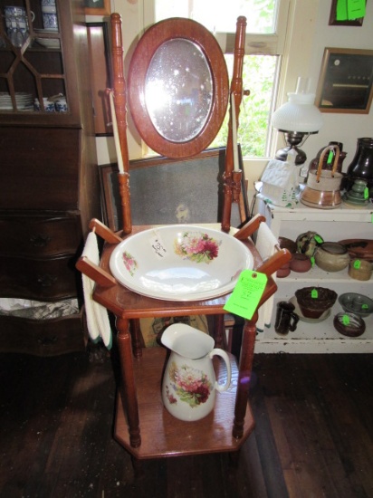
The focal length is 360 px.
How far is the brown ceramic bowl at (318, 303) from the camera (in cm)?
183.3
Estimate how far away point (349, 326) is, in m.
1.82
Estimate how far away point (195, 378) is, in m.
1.25
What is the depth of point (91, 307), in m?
1.04
